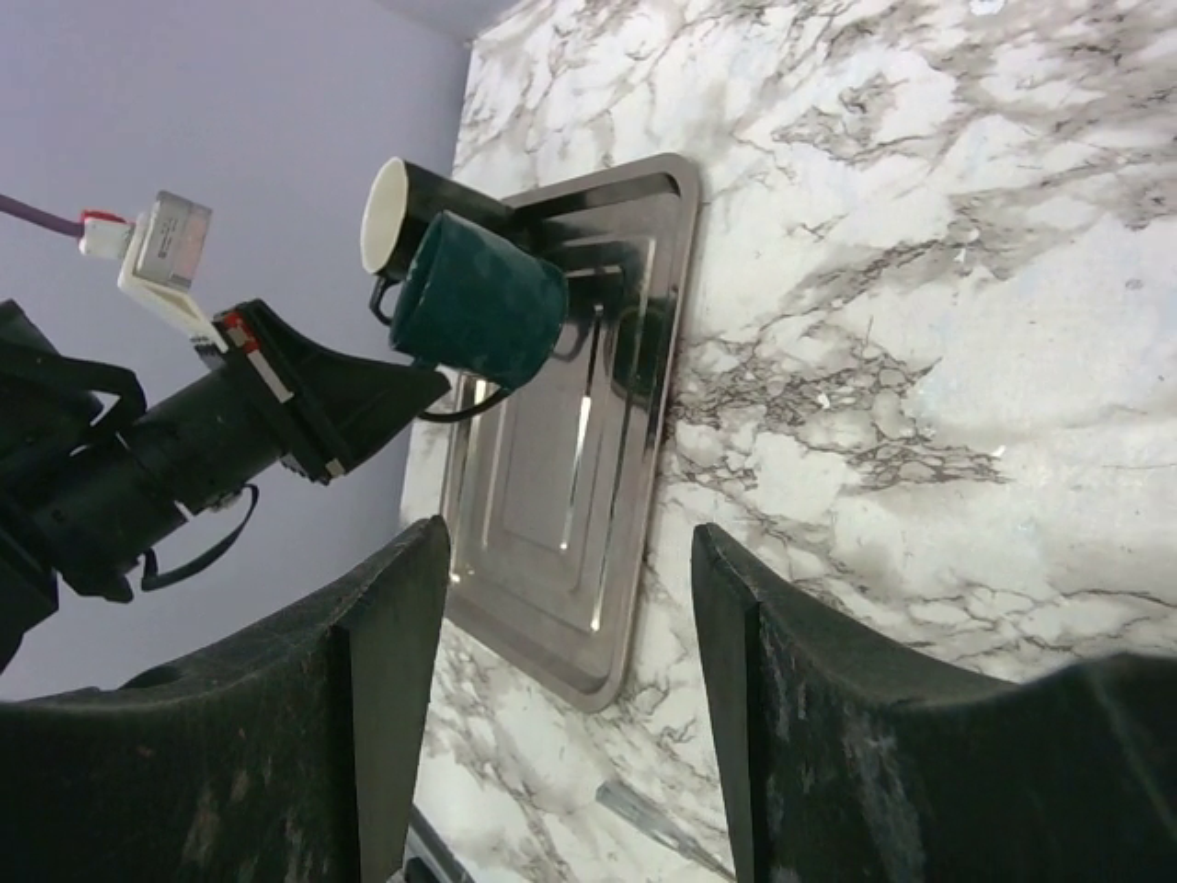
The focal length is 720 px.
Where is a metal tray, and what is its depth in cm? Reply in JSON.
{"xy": [548, 477], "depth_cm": 52.0}
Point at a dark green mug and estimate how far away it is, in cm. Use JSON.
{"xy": [480, 311], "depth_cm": 39.6}
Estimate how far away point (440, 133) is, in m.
0.743
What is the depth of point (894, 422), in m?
0.319
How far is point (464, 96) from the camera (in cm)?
69.7
